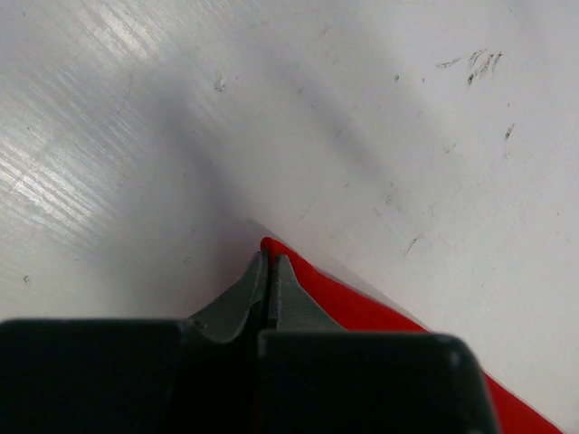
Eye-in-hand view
1. How far off is point (219, 221) from whoever took this picture? In m, please.
0.168 m
2. Tell me how far into the scene point (546, 408) sits, measured from the camera. In m, please.
0.350 m
3. How far off is point (74, 136) from whoever took this picture? In m, please.
0.137 m
4. Estimate depth: point (151, 75). In m, please.
0.139 m
